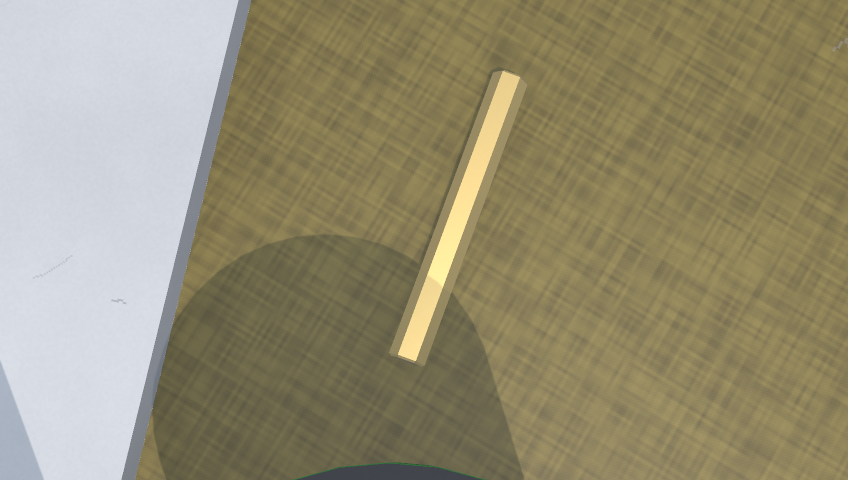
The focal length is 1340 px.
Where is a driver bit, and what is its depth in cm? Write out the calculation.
Position in the image: (458, 218)
Opposite edges: (406, 361), (512, 73)
Apparent size = √((512 − 406)² + (361 − 73)²) = 307 px
Physical size ≈ 6.4 cm
Distance from the camera = focal length × physical size / apparent size = 1340 × 6.4 / 307 = 27.9 cm
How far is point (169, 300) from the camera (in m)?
0.268
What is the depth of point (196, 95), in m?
0.271
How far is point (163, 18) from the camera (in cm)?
27.4
